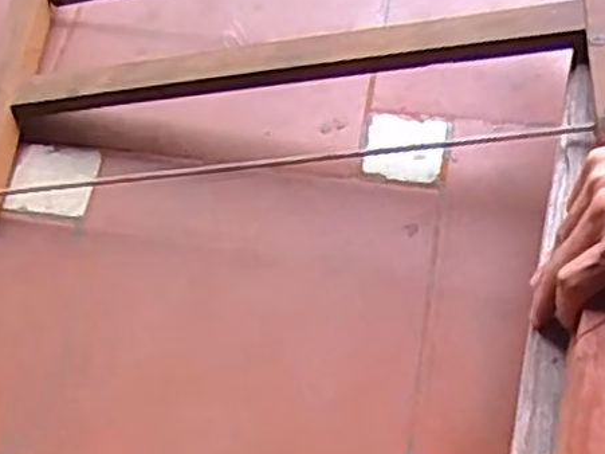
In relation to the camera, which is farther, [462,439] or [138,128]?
[138,128]

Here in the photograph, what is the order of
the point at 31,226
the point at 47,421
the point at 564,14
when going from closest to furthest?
the point at 564,14 < the point at 47,421 < the point at 31,226

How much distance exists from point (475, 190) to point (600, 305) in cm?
24.9

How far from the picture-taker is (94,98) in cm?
73.5

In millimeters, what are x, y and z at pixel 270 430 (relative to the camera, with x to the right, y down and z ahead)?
(-23, 151, 651)

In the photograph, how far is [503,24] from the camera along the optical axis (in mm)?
610

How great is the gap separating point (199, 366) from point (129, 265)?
10.4 cm

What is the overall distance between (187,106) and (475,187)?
0.25 m

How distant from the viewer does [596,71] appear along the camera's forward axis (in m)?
0.57

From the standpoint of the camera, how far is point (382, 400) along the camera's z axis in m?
0.65

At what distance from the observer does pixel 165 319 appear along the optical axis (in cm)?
68.8

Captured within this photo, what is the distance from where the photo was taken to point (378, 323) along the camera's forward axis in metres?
0.68

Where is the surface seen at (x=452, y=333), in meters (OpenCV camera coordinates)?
(0.114, 0.080, 0.642)

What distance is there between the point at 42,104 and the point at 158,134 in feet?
0.34

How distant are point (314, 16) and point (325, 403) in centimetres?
37.8

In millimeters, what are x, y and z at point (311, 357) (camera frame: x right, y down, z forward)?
(8, 101, 671)

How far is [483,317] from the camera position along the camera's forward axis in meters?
0.65

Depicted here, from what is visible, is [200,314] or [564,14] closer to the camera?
[564,14]

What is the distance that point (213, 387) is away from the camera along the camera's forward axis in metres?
0.67

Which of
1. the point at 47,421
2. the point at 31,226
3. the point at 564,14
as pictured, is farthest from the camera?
the point at 31,226

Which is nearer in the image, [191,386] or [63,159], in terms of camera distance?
[191,386]

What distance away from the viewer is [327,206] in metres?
0.71

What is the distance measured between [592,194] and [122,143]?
0.43 meters
